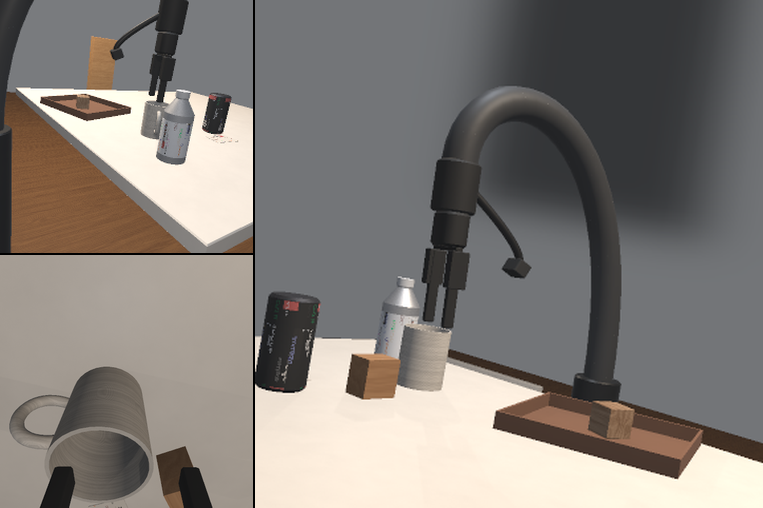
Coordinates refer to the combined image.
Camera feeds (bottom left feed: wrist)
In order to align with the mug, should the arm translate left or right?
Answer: Left.
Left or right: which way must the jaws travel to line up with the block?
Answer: Right.
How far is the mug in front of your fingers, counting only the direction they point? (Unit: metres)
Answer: Roughly 0.053 m.
